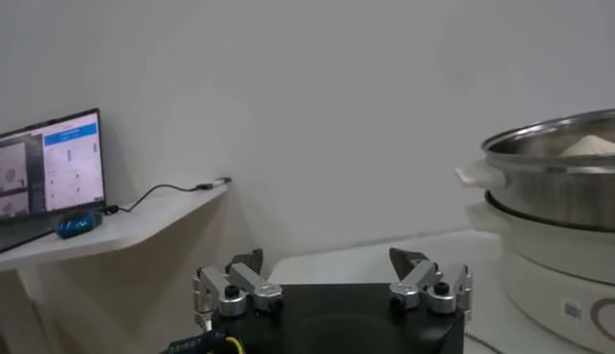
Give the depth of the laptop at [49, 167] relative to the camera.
about 0.773 meters
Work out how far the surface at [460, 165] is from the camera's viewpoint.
about 0.673 meters
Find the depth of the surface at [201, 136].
about 0.753 meters
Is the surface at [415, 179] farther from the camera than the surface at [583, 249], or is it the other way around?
the surface at [415, 179]
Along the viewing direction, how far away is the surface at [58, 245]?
about 0.481 meters
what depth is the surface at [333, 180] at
about 0.723 meters
